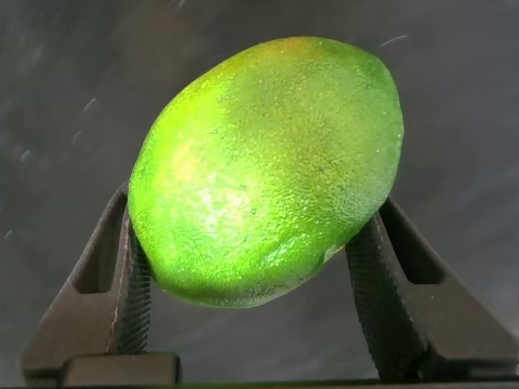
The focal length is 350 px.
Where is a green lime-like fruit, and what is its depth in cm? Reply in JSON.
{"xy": [265, 172], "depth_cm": 7.2}
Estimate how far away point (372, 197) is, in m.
0.084
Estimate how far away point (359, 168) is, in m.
0.079
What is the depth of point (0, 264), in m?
0.184
